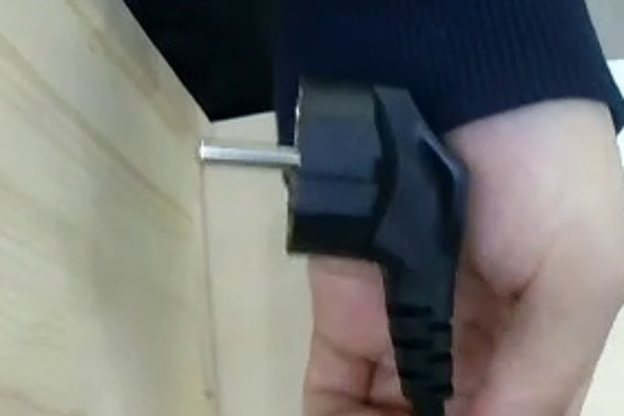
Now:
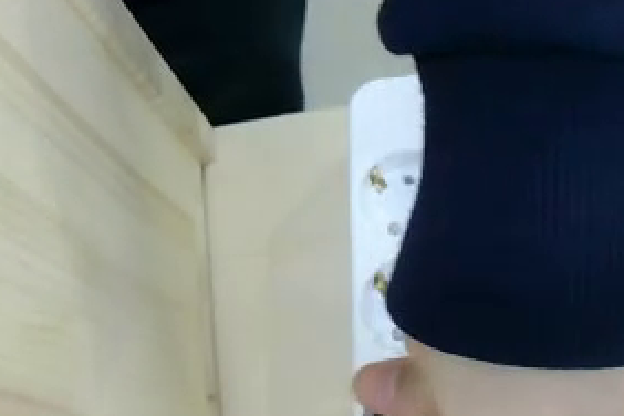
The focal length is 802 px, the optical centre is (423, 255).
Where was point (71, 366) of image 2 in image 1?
[69, 364]
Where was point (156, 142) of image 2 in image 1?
[154, 138]
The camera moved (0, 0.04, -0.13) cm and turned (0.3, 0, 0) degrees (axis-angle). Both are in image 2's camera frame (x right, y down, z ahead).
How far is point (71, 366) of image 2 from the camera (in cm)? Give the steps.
Match in image 1: (69, 364)
Lens distortion: too large to triangulate
Depth ≈ 19.2 cm
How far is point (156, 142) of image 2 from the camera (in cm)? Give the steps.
Match in image 1: (154, 138)
Lens distortion: too large to triangulate
Depth ≈ 28.3 cm
